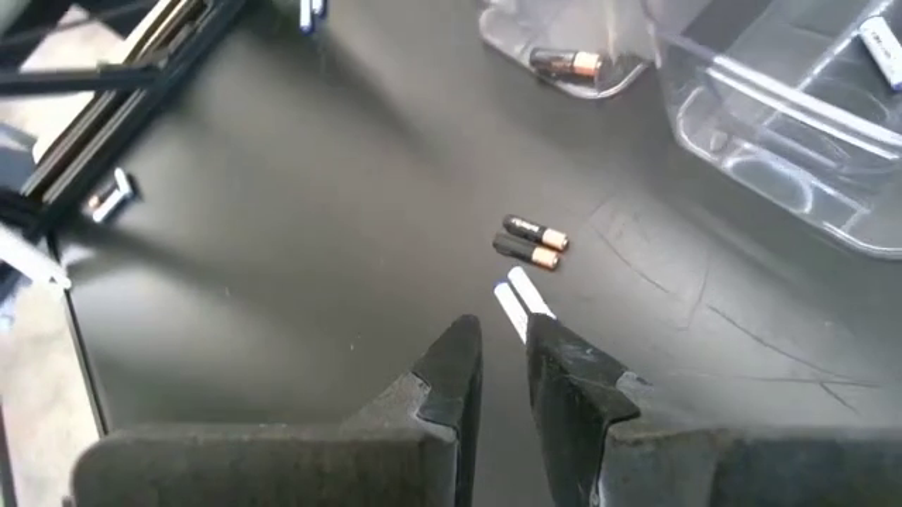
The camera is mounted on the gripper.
(1) how far ahead along the gripper direction is the white battery @ (878, 37)
No need to be exact.
Solution: Around 179 mm
(2) to point at the white battery @ (878, 37) how must the gripper move in left right and up down
No need to be exact.
Solution: Right by 219 mm, up by 81 mm
(3) In this image, is the dark copper-ended battery @ (512, 247) less than 90 mm from the tips of the fingers?
Solution: No
